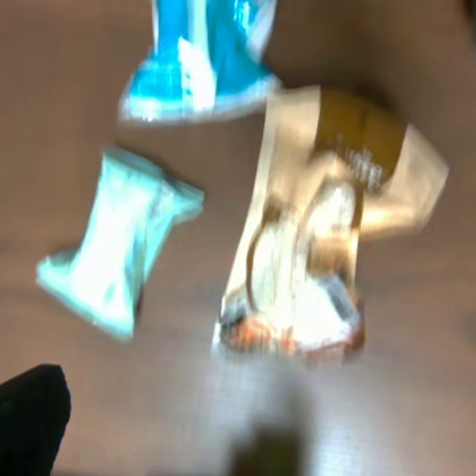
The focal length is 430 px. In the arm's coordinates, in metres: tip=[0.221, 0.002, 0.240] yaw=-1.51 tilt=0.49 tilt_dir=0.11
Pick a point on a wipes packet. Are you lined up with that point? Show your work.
Wipes packet: pixel (95, 275)
Where the gripper would land: (277, 295)
Error right in the image ≈ -0.135 m
Error up in the image ≈ 0.013 m
Image right, in the arm's axes = (cos(yaw), sin(yaw)) = (cos(-1.51), sin(-1.51)) = (0.061, -0.998)
Image up, in the arm's axes = (-sin(yaw), cos(yaw)) = (0.998, 0.061)
Move = error right · image right + error up · image up = -0.135 · (0.061, -0.998) + 0.013 · (0.998, 0.061) = (0.005, 0.136) m
New position = tip + move = (0.221, 0.002) + (0.005, 0.136) = (0.226, 0.138) m
Length of the move = √(0.005² + 0.136²) = 0.136 m
Lined up (within 0.02 m)? 0.136 ≥ 0.02, so no
